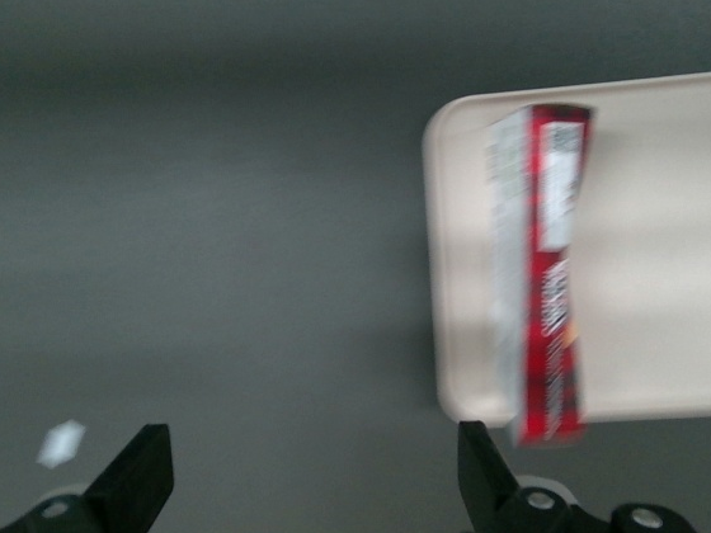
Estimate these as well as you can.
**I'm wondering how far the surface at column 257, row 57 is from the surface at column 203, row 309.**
approx. 21.0 cm

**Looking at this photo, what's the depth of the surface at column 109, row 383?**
approx. 43.5 cm

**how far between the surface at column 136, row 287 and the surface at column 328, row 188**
approx. 18.6 cm

